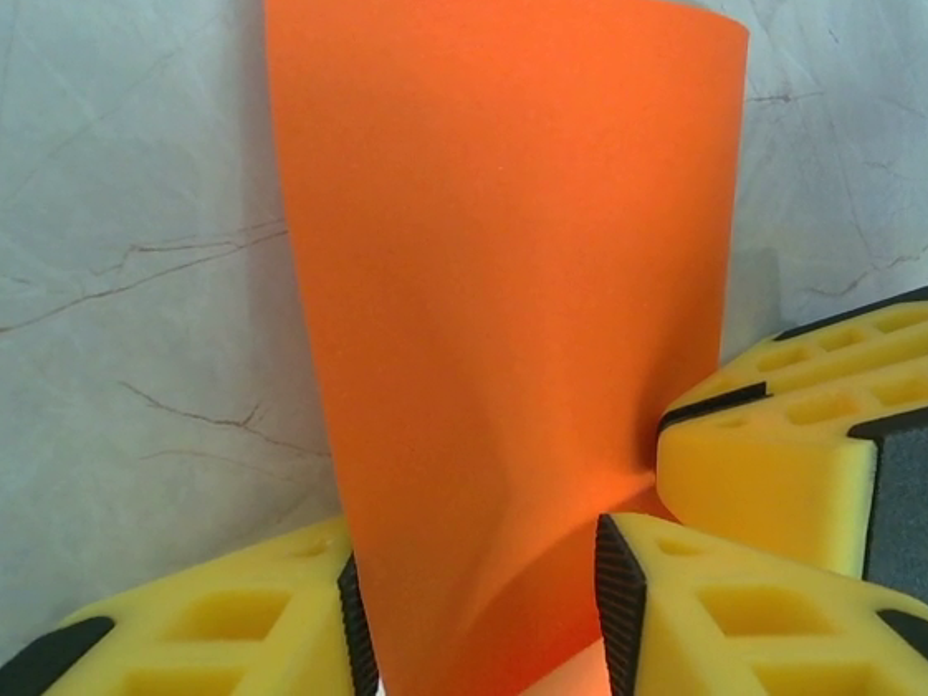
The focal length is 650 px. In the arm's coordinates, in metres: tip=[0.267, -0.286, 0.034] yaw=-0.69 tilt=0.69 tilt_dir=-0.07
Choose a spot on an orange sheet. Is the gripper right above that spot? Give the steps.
Orange sheet: pixel (508, 143)
Where the gripper would land: (451, 519)
Gap right in the image ≈ 0.011 m
Gap up in the image ≈ 0.059 m
Image right, in the arm's axes = (cos(yaw), sin(yaw)) = (cos(-0.69), sin(-0.69)) = (0.771, -0.637)
Image up, in the arm's axes = (-sin(yaw), cos(yaw)) = (0.637, 0.771)
Move = gap right × image right + gap up × image up = 0.011 × (0.771, -0.637) + 0.059 × (0.637, 0.771) = (0.046, 0.038) m
Goal = tip + move = (0.267, -0.286) + (0.046, 0.038) = (0.313, -0.248) m
Distance to move = √(0.046² + 0.038²) = 0.060 m
Lined up (within 0.02 m)? 0.060 ≥ 0.02, so no
